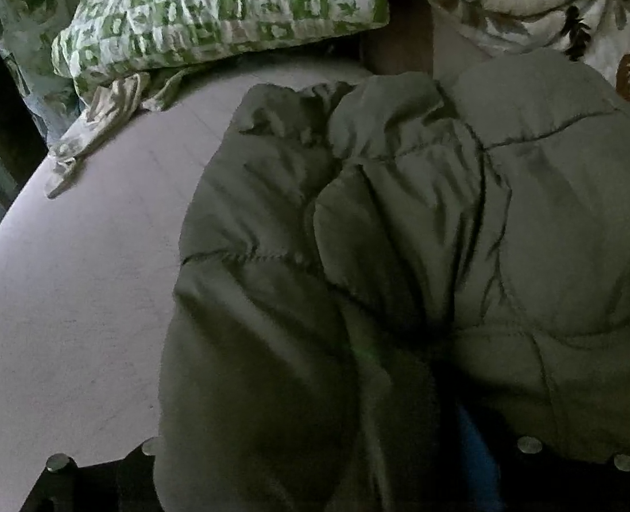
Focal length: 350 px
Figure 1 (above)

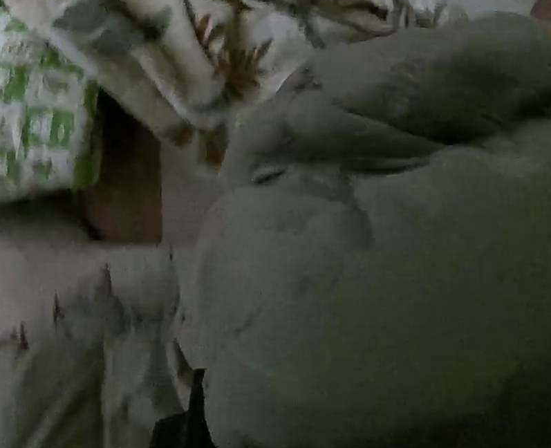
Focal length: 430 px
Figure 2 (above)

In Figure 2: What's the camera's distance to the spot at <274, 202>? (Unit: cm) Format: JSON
{"value_cm": 10.2}
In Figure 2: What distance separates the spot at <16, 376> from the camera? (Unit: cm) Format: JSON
{"value_cm": 20.6}
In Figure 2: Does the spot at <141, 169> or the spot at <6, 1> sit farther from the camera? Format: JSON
{"value": "spot at <141, 169>"}
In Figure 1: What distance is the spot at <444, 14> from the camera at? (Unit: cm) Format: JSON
{"value_cm": 37.6}
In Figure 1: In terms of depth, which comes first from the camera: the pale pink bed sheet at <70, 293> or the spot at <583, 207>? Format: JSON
{"value": "spot at <583, 207>"}
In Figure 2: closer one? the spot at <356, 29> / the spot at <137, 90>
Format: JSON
{"value": "spot at <137, 90>"}
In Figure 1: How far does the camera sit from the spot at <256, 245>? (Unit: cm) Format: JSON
{"value_cm": 11.1}
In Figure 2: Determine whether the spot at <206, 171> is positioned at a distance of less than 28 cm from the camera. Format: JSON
{"value": false}
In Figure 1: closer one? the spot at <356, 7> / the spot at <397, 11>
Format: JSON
{"value": "spot at <356, 7>"}
